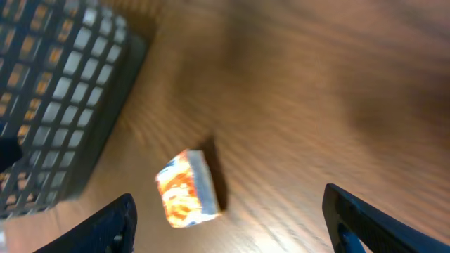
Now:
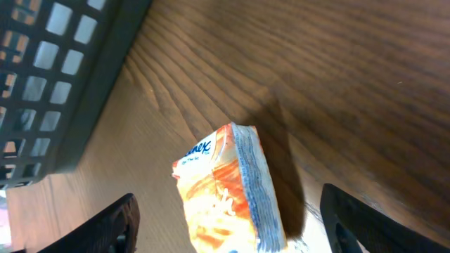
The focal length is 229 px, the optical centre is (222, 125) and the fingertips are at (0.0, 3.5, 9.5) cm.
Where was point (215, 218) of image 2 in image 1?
[180, 199]
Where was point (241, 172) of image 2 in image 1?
[192, 174]
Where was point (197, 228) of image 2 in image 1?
[171, 207]
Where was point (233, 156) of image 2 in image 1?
[187, 166]
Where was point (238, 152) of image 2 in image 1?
[190, 164]
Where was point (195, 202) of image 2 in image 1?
[169, 192]
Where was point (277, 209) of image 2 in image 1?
[214, 192]
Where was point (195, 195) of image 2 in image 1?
[168, 189]
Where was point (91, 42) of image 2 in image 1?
[98, 103]
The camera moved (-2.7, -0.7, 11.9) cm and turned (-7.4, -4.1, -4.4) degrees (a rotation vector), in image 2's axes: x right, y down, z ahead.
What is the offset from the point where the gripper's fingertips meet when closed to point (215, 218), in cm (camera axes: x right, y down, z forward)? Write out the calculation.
Same point in image 1: (180, 199)
Lens distortion: small
Corrected for the turn = (180, 199) rotated by (7.4, 4.1, 4.4) degrees = (194, 164)
Shift in y = 164 - 218 = -54 px
Pixels from centre = 164 - 125 = 39 px
Depth = (focal length · move down - pixels from centre · move ahead) / shift = (229 · (-0.7) - 39 · 11.9) / (-54) = (-160.3 - 464.1) / (-54) = -624.4 / (-54) = 11.6 cm
Right of the camera = (x - centre x) · depth / focal length = (215 - 222) · 11.6 / 229 = -0.4 cm
Down from the camera = (y - centre y) · depth / focal length = (218 - 125) · 11.6 / 229 = 4.7 cm
Offset = (right, down, depth) - fingertips = (-0.4, 4.7, 11.6) - (0.0, 3.5, 9.5) = (-0.4, 1.2, 2.1) cm
Between the fingers? no
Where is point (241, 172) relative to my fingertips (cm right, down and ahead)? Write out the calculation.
Same point in image 1: (192, 174)
Lens distortion: small
Corrected for the turn = (192, 174) rotated by (7.4, 4.1, 4.4) degrees = (206, 142)
Shift in x = 206 - 241 = -35 px
Pixels from centre = 206 - 222 = -16 px
Depth = (focal length · move right - pixels from centre · move ahead) / shift = (229 · (-2.7) - (-16) · 11.9) / (-35) = (-618.3 - (-190.4)) / (-35) = -427.9 / (-35) = 12.2 cm
Right of the camera = (x - centre x) · depth / focal length = (241 - 222) · 12.2 / 229 = 1.0 cm
Down from the camera = (y - centre y) · depth / focal length = (172 - 125) · 12.2 / 229 = 2.5 cm
Offset = (right, down, depth) - fingertips = (1.0, 2.5, 12.2) - (0.0, 3.5, 9.5) = (1.0, -1.0, 2.7) cm
Between the fingers? no
